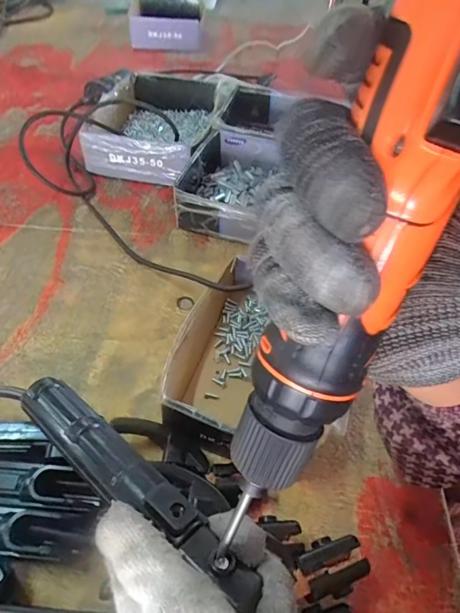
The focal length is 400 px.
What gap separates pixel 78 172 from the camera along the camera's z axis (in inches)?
25.27

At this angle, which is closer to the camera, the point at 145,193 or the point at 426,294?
the point at 426,294

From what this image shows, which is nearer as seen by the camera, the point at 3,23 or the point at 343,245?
the point at 343,245

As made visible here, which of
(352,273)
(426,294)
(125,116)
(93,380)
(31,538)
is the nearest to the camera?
(352,273)

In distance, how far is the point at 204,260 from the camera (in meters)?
0.515

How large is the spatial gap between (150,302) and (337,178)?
37.8 cm

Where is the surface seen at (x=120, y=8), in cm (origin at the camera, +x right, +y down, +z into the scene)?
(-40.1, -109.5, 149.0)

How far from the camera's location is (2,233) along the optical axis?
539mm

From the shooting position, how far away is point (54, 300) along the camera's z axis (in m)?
0.457

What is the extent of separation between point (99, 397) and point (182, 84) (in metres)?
0.654

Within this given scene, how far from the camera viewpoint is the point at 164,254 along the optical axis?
523 mm

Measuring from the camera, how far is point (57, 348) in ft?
1.366

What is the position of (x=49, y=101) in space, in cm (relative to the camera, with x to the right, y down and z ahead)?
(-37.3, -42.4, 83.7)

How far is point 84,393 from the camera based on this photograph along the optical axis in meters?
0.382

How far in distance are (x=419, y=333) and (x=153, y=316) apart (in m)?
0.346

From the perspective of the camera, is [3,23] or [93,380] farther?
[3,23]

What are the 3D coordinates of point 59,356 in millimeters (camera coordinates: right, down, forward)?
(-173, 51, 410)

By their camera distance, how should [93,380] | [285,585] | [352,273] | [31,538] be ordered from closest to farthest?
[352,273] → [285,585] → [31,538] → [93,380]

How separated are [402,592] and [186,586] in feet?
0.653

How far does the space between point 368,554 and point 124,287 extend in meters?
0.355

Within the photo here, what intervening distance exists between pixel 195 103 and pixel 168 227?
38.9 cm

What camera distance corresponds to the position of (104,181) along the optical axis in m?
0.634

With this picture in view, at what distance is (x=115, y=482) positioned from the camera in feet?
0.762
